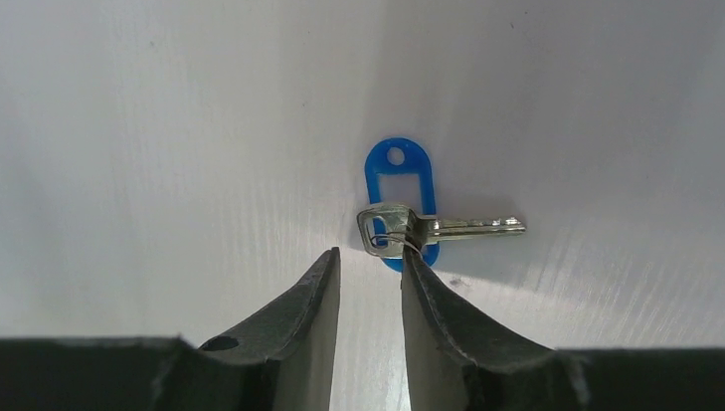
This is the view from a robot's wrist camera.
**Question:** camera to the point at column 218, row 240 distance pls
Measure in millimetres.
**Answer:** 184

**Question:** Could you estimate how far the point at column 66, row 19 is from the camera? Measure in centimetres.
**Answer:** 16.7

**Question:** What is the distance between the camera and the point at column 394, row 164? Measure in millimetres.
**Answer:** 143

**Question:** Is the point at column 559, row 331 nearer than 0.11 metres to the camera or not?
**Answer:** No

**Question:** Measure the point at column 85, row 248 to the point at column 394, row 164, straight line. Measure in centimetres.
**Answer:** 16.8

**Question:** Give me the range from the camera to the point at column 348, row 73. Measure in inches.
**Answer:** 5.4

